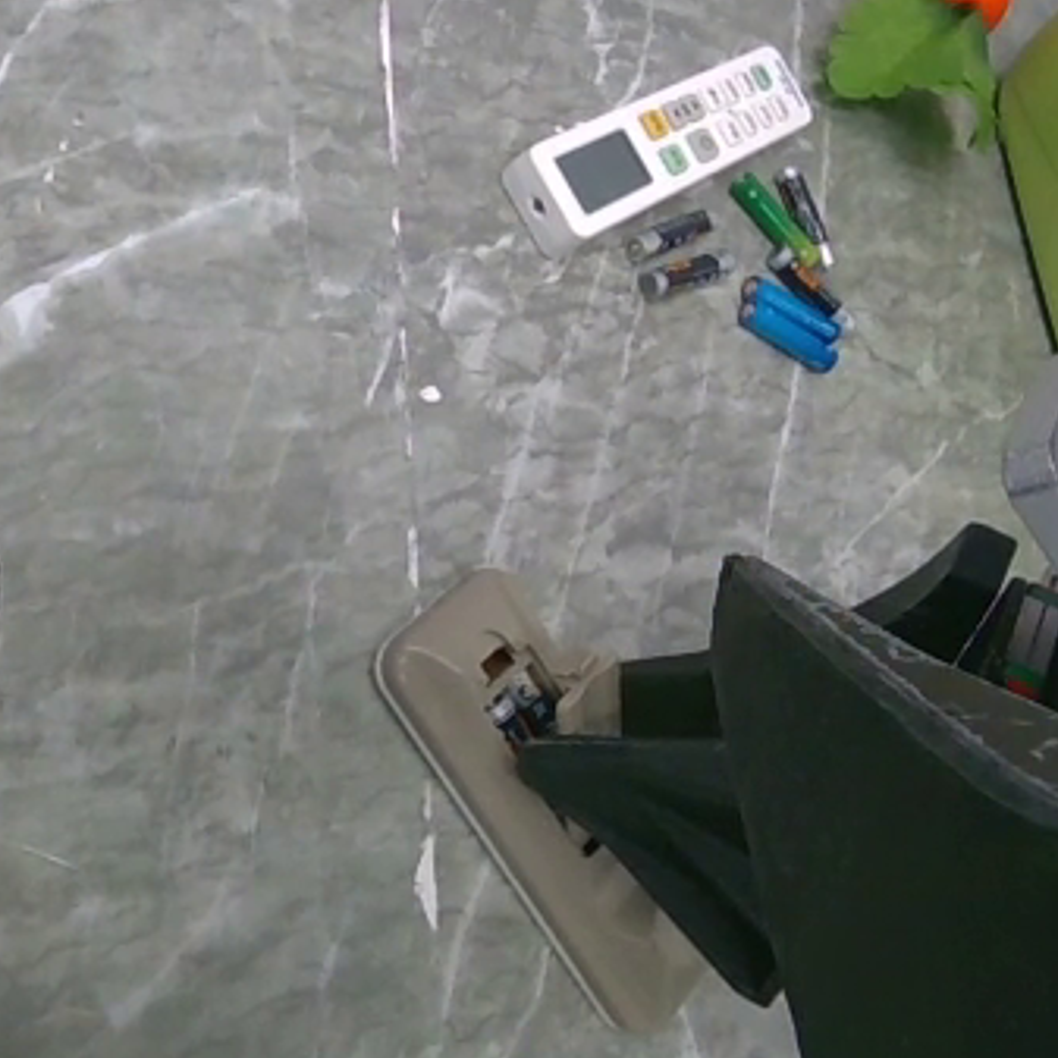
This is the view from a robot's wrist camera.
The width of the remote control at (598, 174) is 3.6 cm.
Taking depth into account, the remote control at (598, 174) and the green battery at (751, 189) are 8.9 cm apart.
